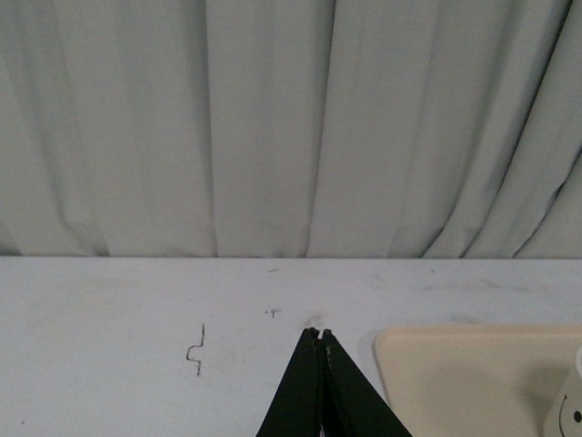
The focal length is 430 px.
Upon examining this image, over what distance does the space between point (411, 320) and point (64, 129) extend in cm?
44.0

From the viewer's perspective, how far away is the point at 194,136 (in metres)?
0.471

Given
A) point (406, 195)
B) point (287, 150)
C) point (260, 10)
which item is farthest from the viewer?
point (406, 195)

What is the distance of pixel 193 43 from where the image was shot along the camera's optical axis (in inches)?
16.65

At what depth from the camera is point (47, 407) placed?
0.360 m

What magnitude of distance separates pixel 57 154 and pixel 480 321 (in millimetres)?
516

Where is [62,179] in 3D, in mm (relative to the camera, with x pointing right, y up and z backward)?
(-269, 47, -495)

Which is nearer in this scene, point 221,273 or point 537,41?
point 537,41

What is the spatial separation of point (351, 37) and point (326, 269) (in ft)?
0.937

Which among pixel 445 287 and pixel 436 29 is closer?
pixel 436 29

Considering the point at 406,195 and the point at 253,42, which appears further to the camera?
the point at 406,195

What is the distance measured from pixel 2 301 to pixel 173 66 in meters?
0.338

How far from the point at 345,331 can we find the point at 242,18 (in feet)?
1.083

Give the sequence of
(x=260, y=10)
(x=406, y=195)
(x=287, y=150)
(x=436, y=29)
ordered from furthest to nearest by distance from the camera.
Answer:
1. (x=406, y=195)
2. (x=287, y=150)
3. (x=436, y=29)
4. (x=260, y=10)

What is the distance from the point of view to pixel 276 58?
42.6 cm

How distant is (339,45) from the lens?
1.372 feet

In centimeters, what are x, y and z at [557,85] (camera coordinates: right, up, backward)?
(27.3, 13.5, -46.0)

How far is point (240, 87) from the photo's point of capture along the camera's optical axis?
43.7 cm

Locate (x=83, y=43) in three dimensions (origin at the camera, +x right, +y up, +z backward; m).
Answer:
(-0.196, 0.165, -0.404)

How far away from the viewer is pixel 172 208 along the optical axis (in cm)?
52.2

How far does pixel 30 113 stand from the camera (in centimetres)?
44.2

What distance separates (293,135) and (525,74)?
241 mm

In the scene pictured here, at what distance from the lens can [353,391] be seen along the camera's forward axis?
0.076m
